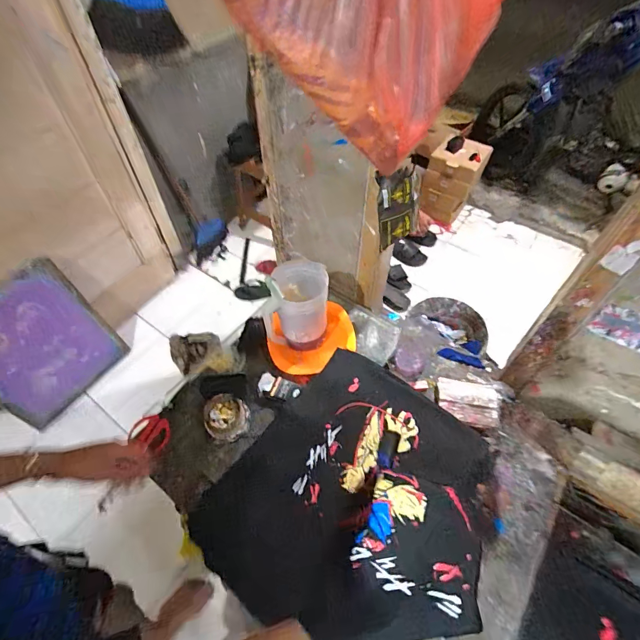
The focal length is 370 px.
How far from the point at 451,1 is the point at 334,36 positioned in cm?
13.6

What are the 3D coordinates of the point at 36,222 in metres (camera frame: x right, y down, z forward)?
(-1.250, -0.429, 1.629)

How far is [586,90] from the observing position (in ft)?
6.640

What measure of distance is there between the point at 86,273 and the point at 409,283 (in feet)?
5.447

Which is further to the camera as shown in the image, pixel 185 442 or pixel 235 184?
pixel 235 184

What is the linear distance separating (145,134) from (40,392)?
1313 mm

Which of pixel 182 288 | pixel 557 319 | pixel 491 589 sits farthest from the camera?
pixel 182 288

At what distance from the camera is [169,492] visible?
0.782 metres

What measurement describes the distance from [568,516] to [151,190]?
2.162 m

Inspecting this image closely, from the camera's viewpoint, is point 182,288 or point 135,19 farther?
point 182,288

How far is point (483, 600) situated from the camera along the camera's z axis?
0.679 metres

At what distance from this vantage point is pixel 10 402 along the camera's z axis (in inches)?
55.64

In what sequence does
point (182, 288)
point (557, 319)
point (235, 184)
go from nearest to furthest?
point (557, 319)
point (182, 288)
point (235, 184)

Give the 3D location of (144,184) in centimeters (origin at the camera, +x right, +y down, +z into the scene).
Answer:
(-92.0, -71.4, 194.3)

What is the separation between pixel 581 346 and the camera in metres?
0.778

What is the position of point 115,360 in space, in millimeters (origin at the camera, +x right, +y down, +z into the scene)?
(-1002, 200, 1809)

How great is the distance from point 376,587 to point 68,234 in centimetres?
189.2

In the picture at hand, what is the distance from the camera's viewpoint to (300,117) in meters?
0.833

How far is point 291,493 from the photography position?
73.1 cm

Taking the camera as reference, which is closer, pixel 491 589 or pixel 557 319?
pixel 491 589

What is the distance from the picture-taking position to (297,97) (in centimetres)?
79.4

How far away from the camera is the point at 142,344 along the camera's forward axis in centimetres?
195.1

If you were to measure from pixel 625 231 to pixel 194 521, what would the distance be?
930 millimetres
